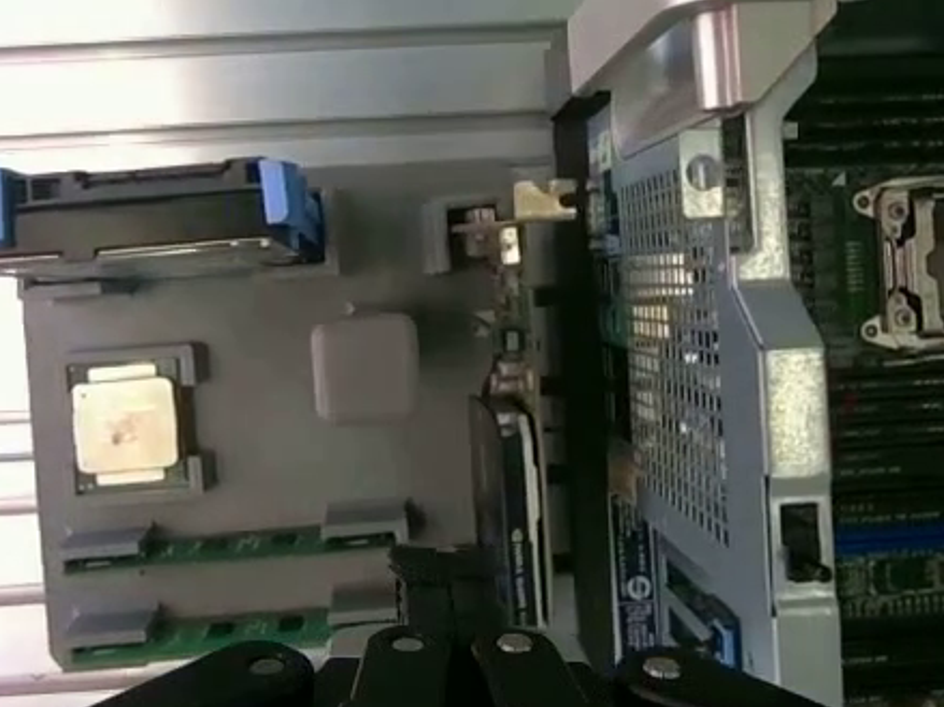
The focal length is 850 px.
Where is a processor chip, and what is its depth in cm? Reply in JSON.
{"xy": [123, 405], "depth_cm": 35.2}
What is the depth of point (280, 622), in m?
0.358
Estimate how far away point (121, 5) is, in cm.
37.9
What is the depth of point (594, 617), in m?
0.363
